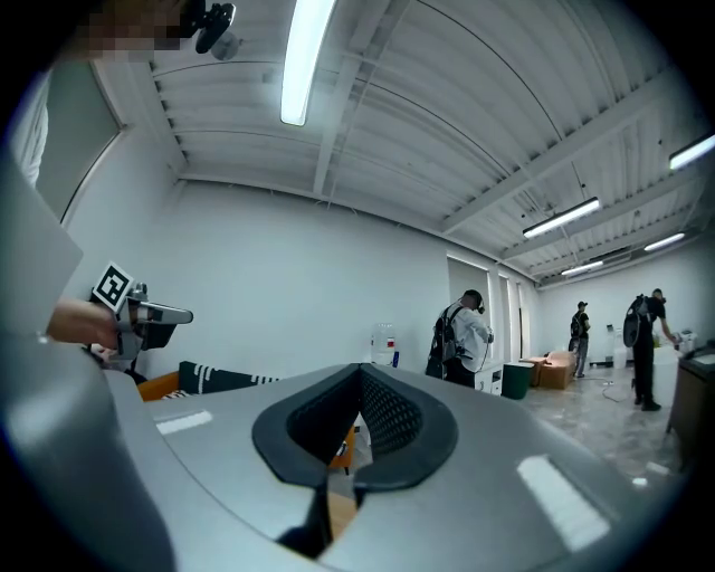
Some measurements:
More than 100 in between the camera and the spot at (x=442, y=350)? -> No
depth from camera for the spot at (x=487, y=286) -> 3.150 m
